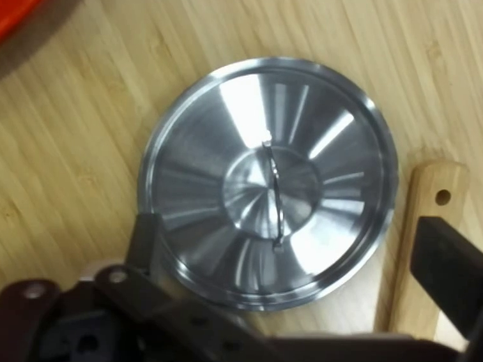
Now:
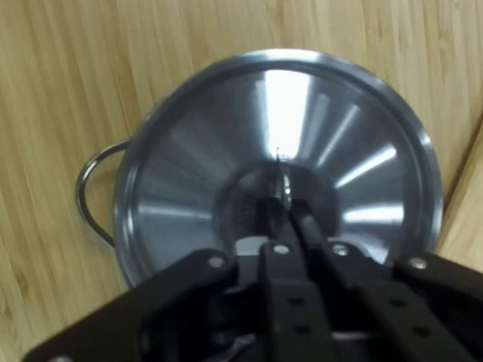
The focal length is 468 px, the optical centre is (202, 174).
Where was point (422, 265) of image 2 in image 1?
on the gripper
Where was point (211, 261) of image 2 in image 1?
on the gripper
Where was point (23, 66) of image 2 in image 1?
out of view
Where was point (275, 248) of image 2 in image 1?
on the gripper
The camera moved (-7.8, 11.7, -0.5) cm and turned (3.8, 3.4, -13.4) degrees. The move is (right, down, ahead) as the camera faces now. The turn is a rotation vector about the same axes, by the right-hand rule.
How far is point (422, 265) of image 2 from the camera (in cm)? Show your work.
Match in image 1: it moves with the camera, so can't triangulate
Depth by eye ≈ 11.9 cm
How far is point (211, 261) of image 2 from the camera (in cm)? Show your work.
Match in image 1: it moves with the camera, so can't triangulate
Depth by eye ≈ 11.9 cm
